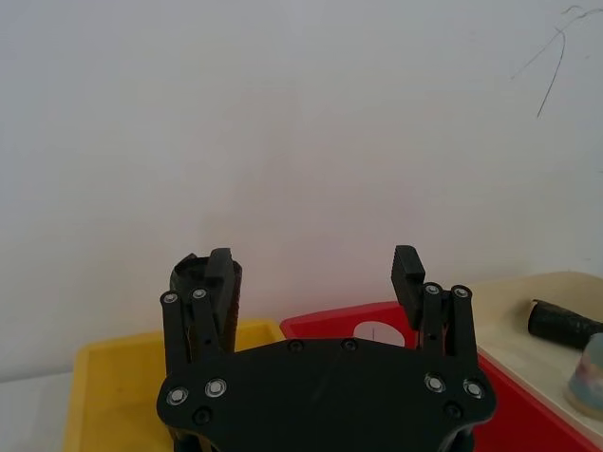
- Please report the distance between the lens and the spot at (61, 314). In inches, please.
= 14.6
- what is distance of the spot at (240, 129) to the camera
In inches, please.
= 14.0
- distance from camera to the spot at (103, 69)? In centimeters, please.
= 30.3
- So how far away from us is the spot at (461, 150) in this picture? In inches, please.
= 18.9
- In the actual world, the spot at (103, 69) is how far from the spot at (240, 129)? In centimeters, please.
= 12.2
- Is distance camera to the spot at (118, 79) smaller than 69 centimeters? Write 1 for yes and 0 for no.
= 1
